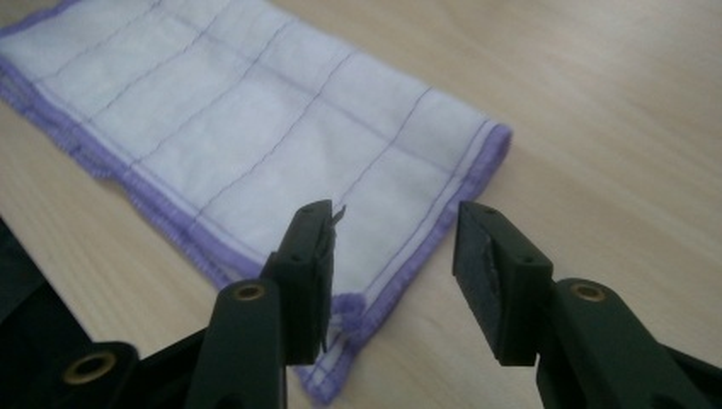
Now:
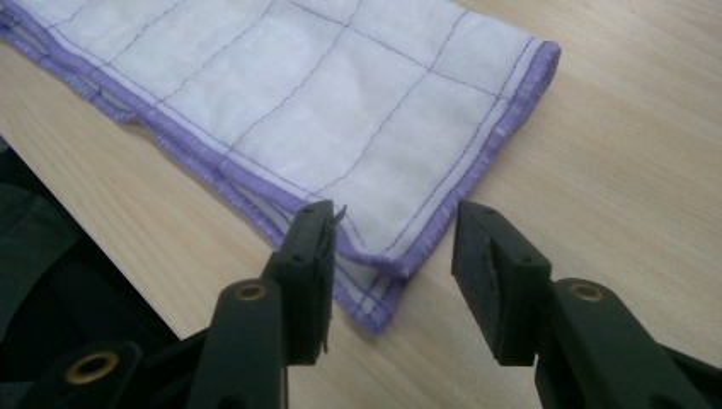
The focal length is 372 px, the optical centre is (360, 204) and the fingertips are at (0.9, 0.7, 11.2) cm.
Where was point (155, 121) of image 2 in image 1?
[130, 182]
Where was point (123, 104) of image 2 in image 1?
[100, 162]
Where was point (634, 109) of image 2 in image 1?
[578, 186]
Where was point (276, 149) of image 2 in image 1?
[243, 215]
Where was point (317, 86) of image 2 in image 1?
[286, 153]
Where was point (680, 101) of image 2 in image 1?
[620, 179]
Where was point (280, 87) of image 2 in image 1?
[251, 153]
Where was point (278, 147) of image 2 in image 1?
[245, 214]
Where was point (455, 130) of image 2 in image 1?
[412, 204]
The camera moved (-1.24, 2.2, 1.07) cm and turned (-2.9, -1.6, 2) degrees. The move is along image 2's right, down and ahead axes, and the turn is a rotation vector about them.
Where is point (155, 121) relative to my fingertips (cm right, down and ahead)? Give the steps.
Match in image 1: (130, 182)
Lens distortion: small
Corrected for the turn = (130, 182) rotated by (2.9, 1.6, -2) degrees = (142, 171)
Disparity in y = 171 - 121 = 50 px
Pixels from centre = 171 - 204 = -33 px
Depth = (focal length × move down - pixels from centre × move ahead) / disparity = (372 × 2.2 - (-33) × 1.07) / 50 = (818.4 - (-35.31)) / 50 = 853.71 / 50 = 17.1 cm
Right of the camera = (x - centre x) × depth / focal length = (155 - 360) × 17.1 / 372 = -9.4 cm
Down from the camera = (y - centre y) × depth / focal length = (121 - 204) × 17.1 / 372 = -3.8 cm
Offset = (right, down, depth) - fingertips = (-9.4, -3.8, 17.1) - (0.9, 0.7, 11.2) = (-10.3, -4.5, 5.9) cm
Would the fingertips close on that exact spot? no
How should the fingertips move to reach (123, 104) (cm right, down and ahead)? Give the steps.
Match in image 1: (100, 162)
Lens distortion: small
Corrected for the turn = (100, 162) rotated by (2.9, 1.6, -2) degrees = (112, 153)
Disparity in y = 153 - 104 = 49 px
Pixels from centre = 153 - 204 = -51 px
Depth = (focal length × move down - pixels from centre × move ahead) / disparity = (372 × 2.2 - (-51) × 1.07) / 49 = (818.4 - (-54.57)) / 49 = 872.97 / 49 = 17.8 cm
Right of the camera ≈ -11.5 cm
Down from the camera ≈ -4.8 cm
Offset = (right, down, depth) - fingertips = (-11.5, -4.8, 17.8) - (0.9, 0.7, 11.2) = (-12.4, -5.5, 6.6) cm
Would the fingertips close on that exact spot? no
